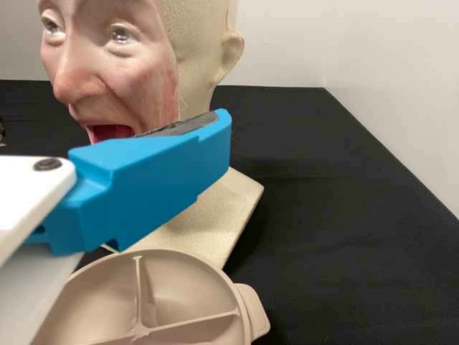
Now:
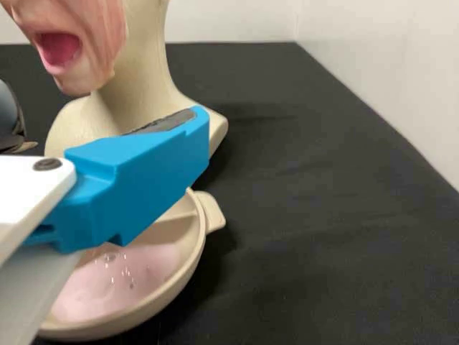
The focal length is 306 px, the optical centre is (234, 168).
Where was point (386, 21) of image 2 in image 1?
[430, 86]
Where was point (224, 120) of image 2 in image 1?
[259, 190]
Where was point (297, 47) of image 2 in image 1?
[326, 94]
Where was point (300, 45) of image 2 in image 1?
[329, 92]
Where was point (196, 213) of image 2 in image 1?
[238, 313]
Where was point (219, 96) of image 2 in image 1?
[252, 150]
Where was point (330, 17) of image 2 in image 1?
[365, 70]
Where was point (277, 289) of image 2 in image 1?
out of view
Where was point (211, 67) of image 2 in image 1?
[243, 115]
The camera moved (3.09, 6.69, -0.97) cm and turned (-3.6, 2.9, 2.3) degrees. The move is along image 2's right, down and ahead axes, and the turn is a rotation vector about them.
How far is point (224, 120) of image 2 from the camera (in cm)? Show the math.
Same point in image 1: (259, 190)
Lens distortion: small
With the camera's turn undone = (259, 190) rotated by (3.6, -2.9, -2.3) degrees = (244, 170)
Parallax in y = 170 - 120 = 50 px
Pixels from centre = 170 - 168 = 2 px
Depth = (focal length * move down - pixels from centre * move ahead) / parallax = (306 * 6.69 - 2 * (-0.97)) / 50 = (2047.14 - (-1.94)) / 50 = 2049.08 / 50 = 41.0 cm
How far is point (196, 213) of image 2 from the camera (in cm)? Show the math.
Same point in image 1: (238, 313)
Lens distortion: small
With the camera's turn undone = (238, 313) rotated by (3.6, -2.9, -2.3) degrees = (228, 290)
Parallax in y = 290 - 213 = 77 px
Pixels from centre = 290 - 168 = 122 px
Depth = (focal length * move down - pixels from centre * move ahead) / parallax = (306 * 6.69 - 122 * (-0.97)) / 77 = (2047.14 - (-118.34)) / 77 = 2165.48 / 77 = 28.1 cm
